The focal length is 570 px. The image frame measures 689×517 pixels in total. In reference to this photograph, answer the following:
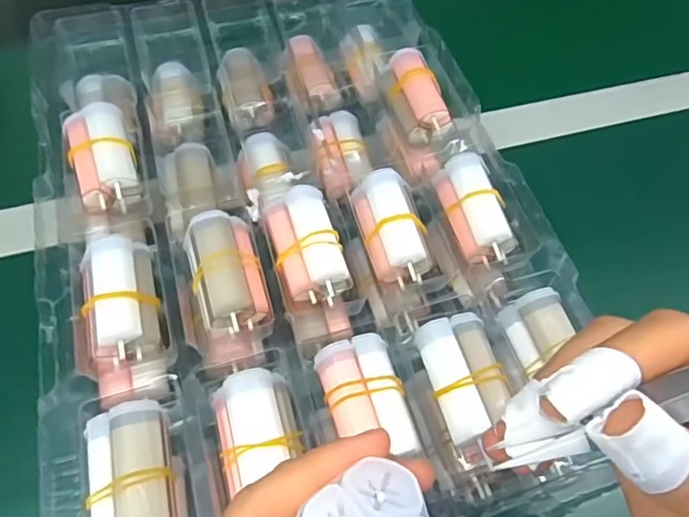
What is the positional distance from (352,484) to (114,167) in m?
0.25

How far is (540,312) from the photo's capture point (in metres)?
0.29

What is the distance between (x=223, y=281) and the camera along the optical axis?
0.977ft

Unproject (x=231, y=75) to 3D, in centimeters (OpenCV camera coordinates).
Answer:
(-8.6, -14.0, 43.3)

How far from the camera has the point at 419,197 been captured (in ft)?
1.27

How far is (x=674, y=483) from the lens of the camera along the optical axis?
14.1 cm

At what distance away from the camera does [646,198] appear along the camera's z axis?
1032 mm

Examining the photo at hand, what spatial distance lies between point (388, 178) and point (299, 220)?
59mm

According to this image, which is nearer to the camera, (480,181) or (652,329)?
(652,329)

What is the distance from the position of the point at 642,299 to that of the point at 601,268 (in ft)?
0.32

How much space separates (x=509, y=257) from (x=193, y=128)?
0.24m

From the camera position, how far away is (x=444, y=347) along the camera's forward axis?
28.3 cm

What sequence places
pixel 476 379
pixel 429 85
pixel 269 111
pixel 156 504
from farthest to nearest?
pixel 269 111 → pixel 429 85 → pixel 476 379 → pixel 156 504

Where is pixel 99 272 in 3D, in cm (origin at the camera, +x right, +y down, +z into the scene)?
(-12.5, 0.7, 29.7)

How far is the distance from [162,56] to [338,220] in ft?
0.65

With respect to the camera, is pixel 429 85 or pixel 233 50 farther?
pixel 233 50

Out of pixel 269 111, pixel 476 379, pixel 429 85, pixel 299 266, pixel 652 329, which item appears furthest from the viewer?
pixel 269 111

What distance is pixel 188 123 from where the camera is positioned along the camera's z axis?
1.354 feet

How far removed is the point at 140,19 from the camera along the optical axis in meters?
0.42

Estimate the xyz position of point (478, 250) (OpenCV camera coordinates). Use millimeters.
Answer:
(76, -5, 319)

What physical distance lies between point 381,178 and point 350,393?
130 millimetres

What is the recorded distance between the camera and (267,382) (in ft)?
0.90

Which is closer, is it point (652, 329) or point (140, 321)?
point (652, 329)
